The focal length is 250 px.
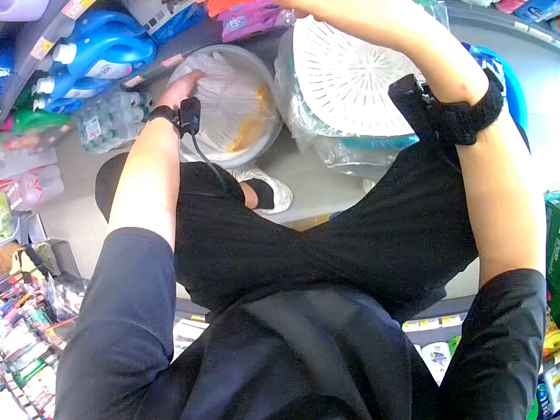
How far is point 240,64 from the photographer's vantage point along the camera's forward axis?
54.5cm

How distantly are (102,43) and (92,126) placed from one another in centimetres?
33.5

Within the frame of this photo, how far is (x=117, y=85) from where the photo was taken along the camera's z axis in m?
0.653

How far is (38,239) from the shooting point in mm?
1376

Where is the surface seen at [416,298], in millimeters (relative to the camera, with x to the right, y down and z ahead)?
(241, 149, 368)

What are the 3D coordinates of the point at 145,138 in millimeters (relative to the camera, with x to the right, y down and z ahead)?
(-195, -107, 322)

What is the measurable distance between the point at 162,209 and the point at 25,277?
6.783 ft

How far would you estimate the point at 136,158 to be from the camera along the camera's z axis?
0.980ft

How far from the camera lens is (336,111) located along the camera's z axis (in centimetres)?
42.8

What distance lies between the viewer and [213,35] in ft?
1.837

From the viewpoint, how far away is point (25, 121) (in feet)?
2.096

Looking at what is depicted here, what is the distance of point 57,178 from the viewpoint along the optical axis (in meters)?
1.129

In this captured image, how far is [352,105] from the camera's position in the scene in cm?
43.2

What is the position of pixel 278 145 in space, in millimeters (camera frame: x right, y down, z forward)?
(-2, -197, 756)
